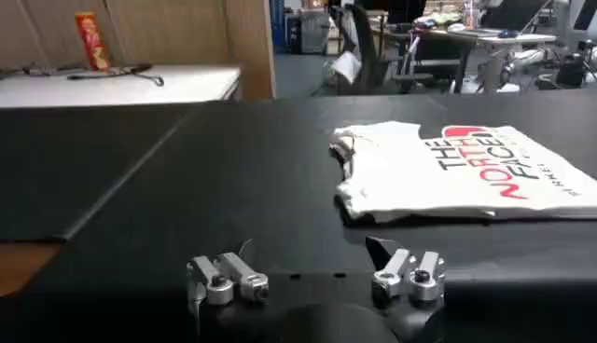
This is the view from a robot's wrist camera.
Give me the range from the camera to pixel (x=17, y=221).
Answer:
Approximately 0.365 metres.
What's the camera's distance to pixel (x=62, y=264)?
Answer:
About 0.304 metres.
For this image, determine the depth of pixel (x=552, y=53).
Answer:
About 1.859 metres.
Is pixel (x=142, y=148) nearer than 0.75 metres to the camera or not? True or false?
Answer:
true
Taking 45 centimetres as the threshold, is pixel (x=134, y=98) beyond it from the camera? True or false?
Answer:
true
